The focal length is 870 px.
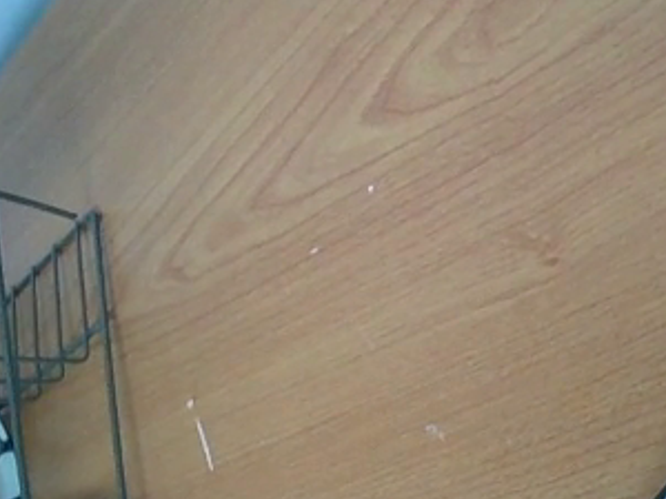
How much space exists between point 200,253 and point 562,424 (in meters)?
0.195

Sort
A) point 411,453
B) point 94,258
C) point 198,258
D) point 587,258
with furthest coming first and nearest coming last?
1. point 94,258
2. point 198,258
3. point 411,453
4. point 587,258

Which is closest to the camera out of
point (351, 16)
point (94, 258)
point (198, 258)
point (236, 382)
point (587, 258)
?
point (587, 258)

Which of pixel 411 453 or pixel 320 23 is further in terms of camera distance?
pixel 320 23

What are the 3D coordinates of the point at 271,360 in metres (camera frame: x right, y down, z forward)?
(-0.023, 0.043, 0.337)

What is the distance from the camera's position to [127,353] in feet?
1.395

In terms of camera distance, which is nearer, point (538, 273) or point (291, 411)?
point (538, 273)

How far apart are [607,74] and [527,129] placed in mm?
29

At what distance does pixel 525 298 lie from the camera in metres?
0.247

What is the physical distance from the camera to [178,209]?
398mm

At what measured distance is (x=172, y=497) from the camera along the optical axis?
0.386 meters

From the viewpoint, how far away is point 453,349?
0.266 m

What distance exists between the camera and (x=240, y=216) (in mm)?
359

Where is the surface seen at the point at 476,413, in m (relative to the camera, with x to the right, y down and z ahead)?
(0.043, 0.050, 0.258)

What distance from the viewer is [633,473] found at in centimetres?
21.6

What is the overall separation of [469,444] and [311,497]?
0.261 ft

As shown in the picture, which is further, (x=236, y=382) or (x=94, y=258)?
(x=94, y=258)

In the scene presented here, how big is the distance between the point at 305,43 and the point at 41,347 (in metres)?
0.261

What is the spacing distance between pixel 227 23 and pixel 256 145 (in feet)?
0.200

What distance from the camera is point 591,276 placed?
23.0 centimetres

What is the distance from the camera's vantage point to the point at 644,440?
21.4cm

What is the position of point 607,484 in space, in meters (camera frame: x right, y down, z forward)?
(0.072, 0.062, 0.222)

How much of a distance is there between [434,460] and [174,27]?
244 mm
